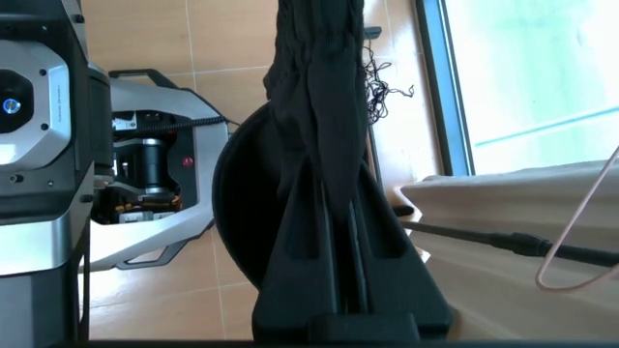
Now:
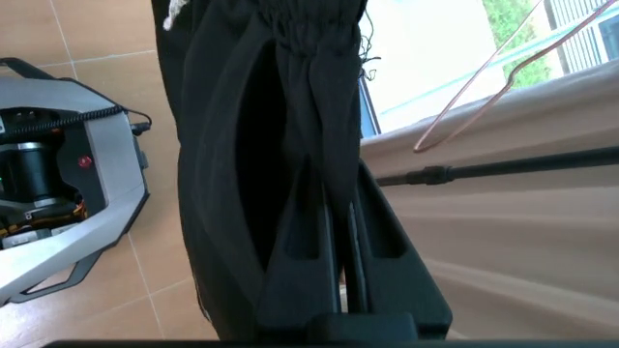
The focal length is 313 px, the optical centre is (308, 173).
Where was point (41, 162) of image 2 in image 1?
[156, 157]
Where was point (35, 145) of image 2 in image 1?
[155, 142]
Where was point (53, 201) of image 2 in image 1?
[159, 190]
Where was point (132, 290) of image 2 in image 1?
[205, 279]
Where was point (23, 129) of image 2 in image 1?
[149, 127]
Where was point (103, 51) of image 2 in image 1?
[219, 65]
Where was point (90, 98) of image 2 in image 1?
[201, 107]
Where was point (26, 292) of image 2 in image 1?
[127, 262]
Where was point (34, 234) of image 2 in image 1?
[141, 215]
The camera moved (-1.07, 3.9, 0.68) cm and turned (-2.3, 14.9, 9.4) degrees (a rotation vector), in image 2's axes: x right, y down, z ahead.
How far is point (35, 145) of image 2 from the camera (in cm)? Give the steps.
Match in image 1: (155, 142)
Lens distortion: small
Without the rotation = (155, 142) rotated by (2.3, -14.9, -9.4) degrees = (31, 160)
Shift in y = 160 - 145 = 15 px
Pixels from centre = 160 - 173 = -13 px
Depth = (focal length * move down - pixels from centre * move ahead) / shift = (313 * 3.9 - (-13) * 0.68) / 15 = (1220.7 - (-8.84)) / 15 = 1229.54 / 15 = 82.0 cm
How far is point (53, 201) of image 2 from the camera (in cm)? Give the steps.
Match in image 1: (159, 190)
Lens distortion: small
Without the rotation = (159, 190) rotated by (2.3, -14.9, -9.4) degrees = (48, 215)
Shift in y = 215 - 201 = 14 px
Pixels from centre = 215 - 173 = 42 px
Depth = (focal length * move down - pixels from centre * move ahead) / shift = (313 * 3.9 - 42 * 0.68) / 14 = (1220.7 - 28.56) / 14 = 1192.14 / 14 = 85.2 cm
